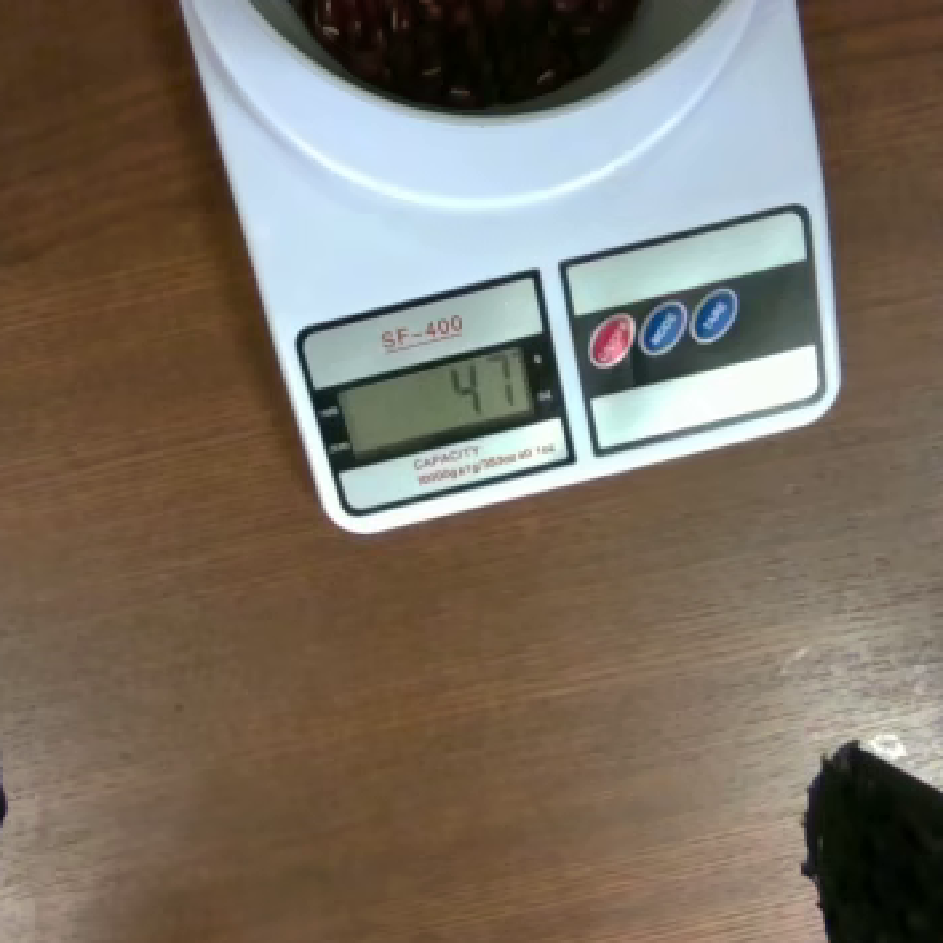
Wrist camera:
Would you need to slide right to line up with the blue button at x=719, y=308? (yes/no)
yes

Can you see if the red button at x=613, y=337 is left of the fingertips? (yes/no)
no

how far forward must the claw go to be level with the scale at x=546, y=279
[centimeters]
16.3

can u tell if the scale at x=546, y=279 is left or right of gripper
right

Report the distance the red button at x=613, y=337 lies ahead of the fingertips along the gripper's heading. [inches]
6.4

